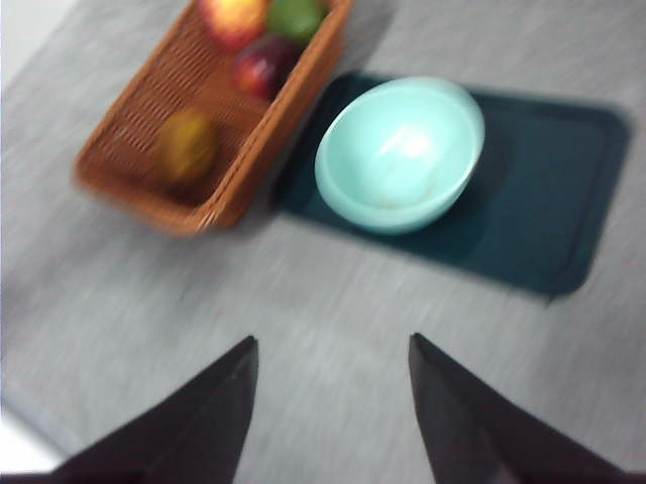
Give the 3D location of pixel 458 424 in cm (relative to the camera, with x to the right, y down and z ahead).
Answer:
(2.4, 3.4, 8.5)

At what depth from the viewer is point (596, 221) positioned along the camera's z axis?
1.068ft

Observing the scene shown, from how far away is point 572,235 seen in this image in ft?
1.073

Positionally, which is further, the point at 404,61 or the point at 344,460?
the point at 404,61

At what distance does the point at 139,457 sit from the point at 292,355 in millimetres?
294

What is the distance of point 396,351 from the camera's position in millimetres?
335

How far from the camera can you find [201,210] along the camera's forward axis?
369mm

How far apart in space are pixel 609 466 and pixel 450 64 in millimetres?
422

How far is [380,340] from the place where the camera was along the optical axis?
13.47 inches

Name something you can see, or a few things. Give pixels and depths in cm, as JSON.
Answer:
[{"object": "dark red fruit", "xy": [261, 66], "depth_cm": 42.1}, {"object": "green fruit", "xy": [295, 15], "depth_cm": 43.0}, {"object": "mint-green bowl", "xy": [400, 153], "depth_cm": 39.2}, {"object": "plate", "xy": [545, 192], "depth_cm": 34.7}, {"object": "red-yellow apple", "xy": [234, 15], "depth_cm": 45.8}, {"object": "wicker basket", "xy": [152, 152], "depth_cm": 49.4}]

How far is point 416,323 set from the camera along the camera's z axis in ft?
1.112

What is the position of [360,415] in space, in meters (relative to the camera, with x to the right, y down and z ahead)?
(0.021, 0.125, 0.324)

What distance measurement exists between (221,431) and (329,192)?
0.263 m

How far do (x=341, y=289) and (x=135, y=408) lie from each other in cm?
19.9

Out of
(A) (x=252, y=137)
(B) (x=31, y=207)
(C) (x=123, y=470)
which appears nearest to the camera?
(C) (x=123, y=470)

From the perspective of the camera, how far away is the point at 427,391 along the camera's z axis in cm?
10.2

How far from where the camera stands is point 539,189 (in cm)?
34.9

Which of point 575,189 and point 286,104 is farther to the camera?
point 286,104
